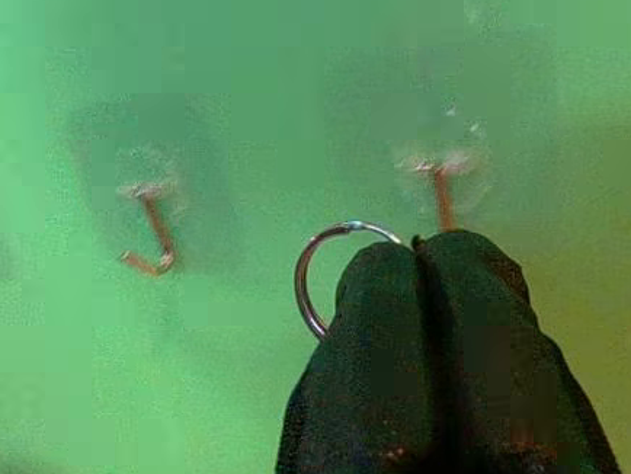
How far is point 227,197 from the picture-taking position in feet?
0.489

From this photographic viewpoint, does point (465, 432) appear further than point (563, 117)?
No

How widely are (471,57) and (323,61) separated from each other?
3.1cm

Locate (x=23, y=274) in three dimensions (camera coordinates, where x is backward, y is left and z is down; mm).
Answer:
(-203, 94, 12)

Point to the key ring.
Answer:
(330, 276)

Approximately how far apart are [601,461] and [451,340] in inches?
0.79

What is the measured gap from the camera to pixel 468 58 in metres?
0.110

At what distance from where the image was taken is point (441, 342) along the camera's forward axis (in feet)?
0.237

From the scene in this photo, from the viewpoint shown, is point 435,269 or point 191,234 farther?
point 191,234

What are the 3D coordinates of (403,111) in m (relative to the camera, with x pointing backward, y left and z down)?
(-0.116, -0.018, -0.025)

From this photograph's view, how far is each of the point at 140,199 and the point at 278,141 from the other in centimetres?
5.0

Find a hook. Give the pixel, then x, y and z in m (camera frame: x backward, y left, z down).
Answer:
(441, 194), at (-0.123, -0.027, -0.009)

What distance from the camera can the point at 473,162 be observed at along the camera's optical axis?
0.118 metres

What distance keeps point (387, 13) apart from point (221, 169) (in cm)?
5.8

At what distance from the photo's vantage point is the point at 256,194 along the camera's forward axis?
0.144 meters

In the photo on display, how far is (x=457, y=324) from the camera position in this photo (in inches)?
2.81

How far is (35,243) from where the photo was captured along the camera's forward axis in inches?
7.58

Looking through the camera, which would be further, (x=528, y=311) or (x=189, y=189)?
(x=189, y=189)

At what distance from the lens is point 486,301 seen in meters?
0.073
